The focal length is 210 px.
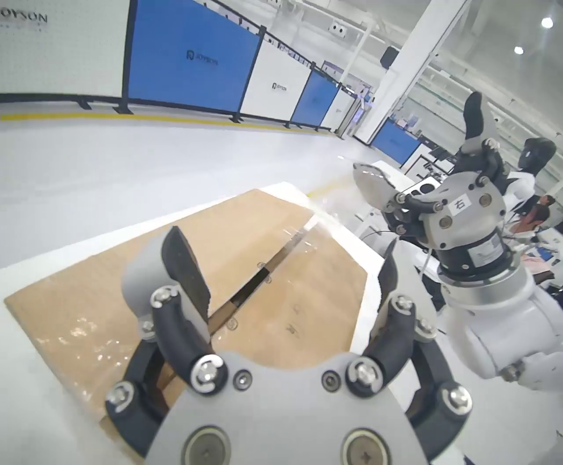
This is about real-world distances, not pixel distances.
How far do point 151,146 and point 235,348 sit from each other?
2012 mm

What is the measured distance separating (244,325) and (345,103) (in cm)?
636.5

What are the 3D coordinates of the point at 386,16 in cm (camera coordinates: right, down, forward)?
(295.3, -648.8, 576.8)

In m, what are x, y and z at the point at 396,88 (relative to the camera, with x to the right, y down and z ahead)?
(3.133, -4.154, 5.867)

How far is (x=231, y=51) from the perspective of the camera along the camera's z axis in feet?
7.36

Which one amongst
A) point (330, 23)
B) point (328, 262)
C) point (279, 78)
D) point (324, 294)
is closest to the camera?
point (324, 294)

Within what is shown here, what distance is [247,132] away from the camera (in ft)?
9.53

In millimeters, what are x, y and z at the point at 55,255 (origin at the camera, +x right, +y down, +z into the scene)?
(-347, 34, 293)

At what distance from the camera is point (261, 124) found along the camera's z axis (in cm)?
345.2

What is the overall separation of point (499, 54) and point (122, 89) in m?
9.11

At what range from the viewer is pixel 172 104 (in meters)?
2.16

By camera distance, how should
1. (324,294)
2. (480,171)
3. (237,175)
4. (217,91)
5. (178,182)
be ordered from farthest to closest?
(217,91) → (237,175) → (178,182) → (324,294) → (480,171)

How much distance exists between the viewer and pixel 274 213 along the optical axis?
0.32 m

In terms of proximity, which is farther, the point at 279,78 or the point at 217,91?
the point at 279,78

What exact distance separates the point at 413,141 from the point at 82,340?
322.35 inches

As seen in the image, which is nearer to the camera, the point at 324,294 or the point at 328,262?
the point at 324,294

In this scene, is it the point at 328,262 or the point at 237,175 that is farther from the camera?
the point at 237,175

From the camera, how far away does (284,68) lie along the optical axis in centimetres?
299.3

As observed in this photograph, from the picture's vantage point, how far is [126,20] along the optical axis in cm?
142.7

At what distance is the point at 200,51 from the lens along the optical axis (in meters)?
2.00

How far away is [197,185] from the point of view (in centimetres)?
159.1

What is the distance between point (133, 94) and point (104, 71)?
28.9cm

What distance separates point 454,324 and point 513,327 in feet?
0.17
